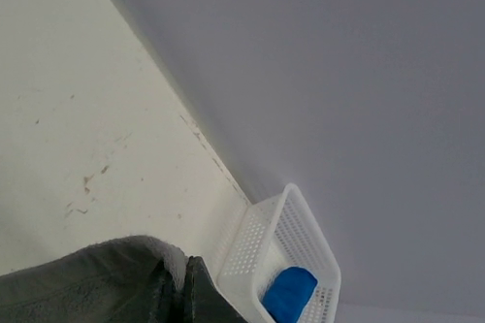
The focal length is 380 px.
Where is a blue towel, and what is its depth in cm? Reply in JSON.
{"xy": [288, 295], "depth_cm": 79.0}
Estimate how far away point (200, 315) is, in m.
0.09
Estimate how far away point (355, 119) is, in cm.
58.2
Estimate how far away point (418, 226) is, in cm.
71.6
